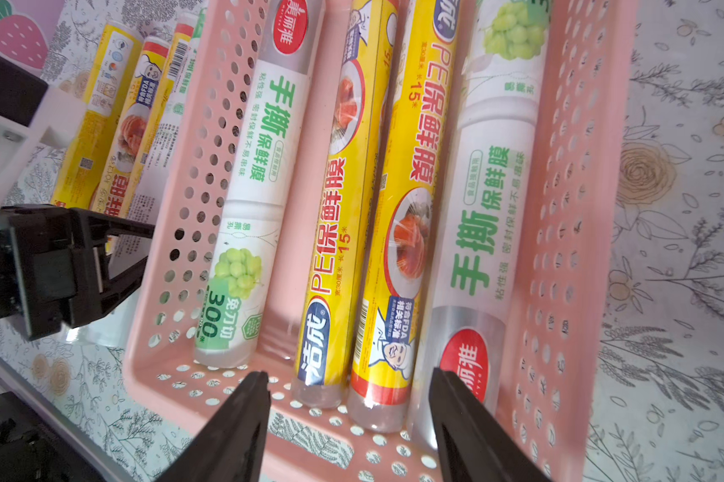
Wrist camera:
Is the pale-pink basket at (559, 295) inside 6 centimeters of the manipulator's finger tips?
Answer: No
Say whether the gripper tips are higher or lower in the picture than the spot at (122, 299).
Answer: Lower
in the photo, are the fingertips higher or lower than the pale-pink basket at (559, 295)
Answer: Lower
